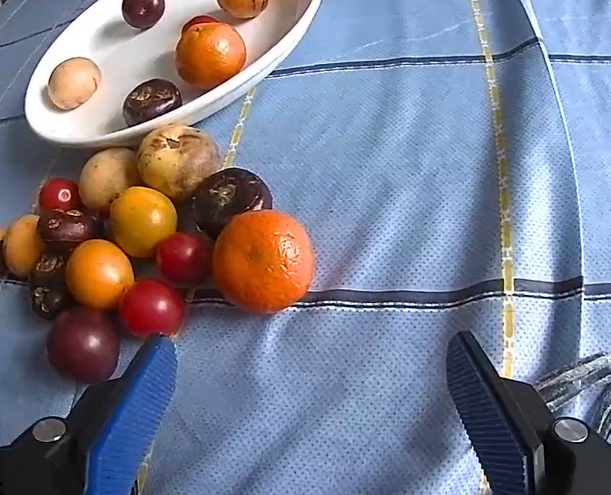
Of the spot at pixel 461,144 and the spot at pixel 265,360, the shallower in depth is the spot at pixel 265,360.
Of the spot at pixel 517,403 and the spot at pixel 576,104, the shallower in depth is the spot at pixel 517,403.
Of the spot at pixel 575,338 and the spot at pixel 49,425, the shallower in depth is the spot at pixel 49,425.
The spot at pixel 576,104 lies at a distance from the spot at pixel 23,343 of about 365mm.
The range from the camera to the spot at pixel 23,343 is 241mm.
